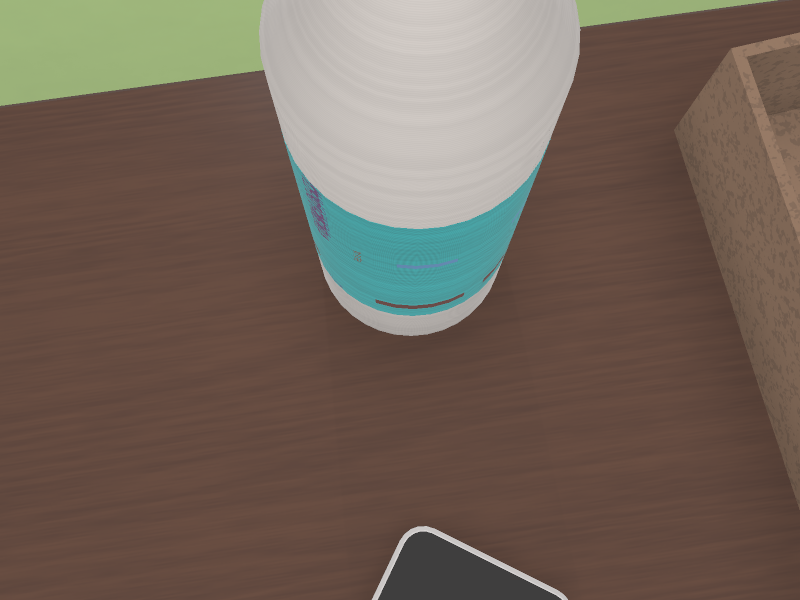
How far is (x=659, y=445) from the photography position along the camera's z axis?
397 mm

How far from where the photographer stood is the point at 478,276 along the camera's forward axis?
1.117 ft

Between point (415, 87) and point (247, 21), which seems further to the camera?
point (247, 21)

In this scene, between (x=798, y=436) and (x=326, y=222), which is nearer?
(x=326, y=222)

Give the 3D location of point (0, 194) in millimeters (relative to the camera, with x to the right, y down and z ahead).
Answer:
(-170, -45, 420)

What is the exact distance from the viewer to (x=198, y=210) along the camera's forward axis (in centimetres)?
41.9

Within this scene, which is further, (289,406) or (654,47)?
(654,47)

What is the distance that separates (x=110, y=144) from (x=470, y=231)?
215 millimetres

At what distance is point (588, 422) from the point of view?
399mm

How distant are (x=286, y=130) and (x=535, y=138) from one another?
0.061 m

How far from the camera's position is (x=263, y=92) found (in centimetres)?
43.1

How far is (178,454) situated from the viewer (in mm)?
396

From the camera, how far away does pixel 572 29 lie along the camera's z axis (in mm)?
227

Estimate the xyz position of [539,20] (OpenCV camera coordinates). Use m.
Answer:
(0.029, -0.058, 0.207)

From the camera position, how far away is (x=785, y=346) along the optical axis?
1.209ft

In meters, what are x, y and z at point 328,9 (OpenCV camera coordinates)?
(-0.014, -0.058, 0.198)

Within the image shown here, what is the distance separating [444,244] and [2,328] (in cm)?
22.0

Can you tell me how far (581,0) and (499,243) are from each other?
0.817 m

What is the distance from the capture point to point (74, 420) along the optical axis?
15.70 inches

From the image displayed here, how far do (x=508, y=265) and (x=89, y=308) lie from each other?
0.573ft

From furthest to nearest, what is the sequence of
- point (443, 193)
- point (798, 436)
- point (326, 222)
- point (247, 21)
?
point (247, 21)
point (798, 436)
point (326, 222)
point (443, 193)

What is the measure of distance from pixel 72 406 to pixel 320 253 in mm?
129

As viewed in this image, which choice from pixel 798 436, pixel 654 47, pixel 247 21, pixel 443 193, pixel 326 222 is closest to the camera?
pixel 443 193
